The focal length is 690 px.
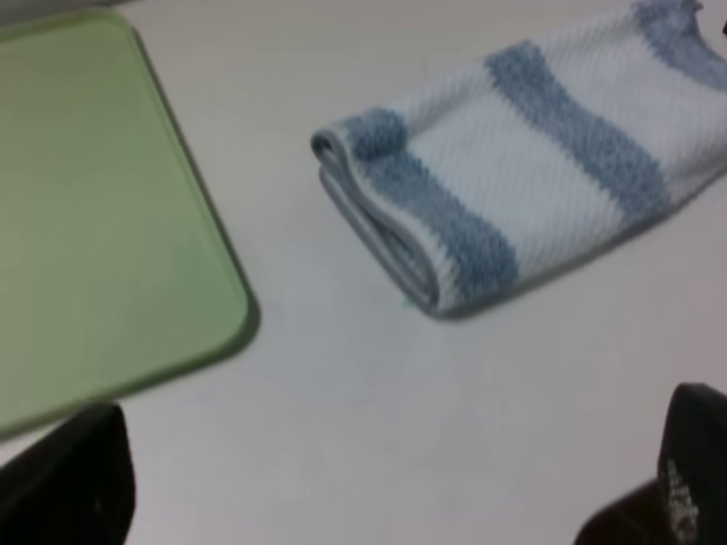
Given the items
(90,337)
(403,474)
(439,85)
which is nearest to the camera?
(403,474)

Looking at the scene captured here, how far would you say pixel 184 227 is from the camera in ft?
1.574

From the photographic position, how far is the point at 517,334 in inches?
17.14

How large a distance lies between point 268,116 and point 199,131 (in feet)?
0.181

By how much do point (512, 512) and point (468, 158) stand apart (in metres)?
0.230

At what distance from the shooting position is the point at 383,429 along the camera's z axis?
39.8 centimetres

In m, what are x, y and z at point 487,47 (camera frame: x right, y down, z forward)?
(0.107, -0.193, 0.603)

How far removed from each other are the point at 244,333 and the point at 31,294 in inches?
5.54

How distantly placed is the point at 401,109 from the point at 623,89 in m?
0.172

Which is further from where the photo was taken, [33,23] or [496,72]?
[33,23]

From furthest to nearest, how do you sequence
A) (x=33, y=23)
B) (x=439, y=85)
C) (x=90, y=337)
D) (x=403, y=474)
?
(x=33, y=23) > (x=439, y=85) > (x=90, y=337) > (x=403, y=474)

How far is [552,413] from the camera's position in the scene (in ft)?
1.328

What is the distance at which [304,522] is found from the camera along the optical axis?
0.367m

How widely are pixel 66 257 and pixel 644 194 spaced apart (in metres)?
0.388

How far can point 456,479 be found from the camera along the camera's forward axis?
15.02 inches

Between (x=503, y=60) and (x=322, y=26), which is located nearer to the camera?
(x=503, y=60)

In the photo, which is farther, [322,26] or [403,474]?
[322,26]

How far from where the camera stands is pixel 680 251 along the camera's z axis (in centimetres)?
47.4

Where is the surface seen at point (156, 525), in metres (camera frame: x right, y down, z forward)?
(-0.109, 0.134, 0.365)

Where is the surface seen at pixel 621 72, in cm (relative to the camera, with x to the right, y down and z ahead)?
(19.6, -15.0, 52.9)

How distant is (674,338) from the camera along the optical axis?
0.435 meters

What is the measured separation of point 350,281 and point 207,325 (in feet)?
0.316

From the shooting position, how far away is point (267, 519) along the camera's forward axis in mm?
368
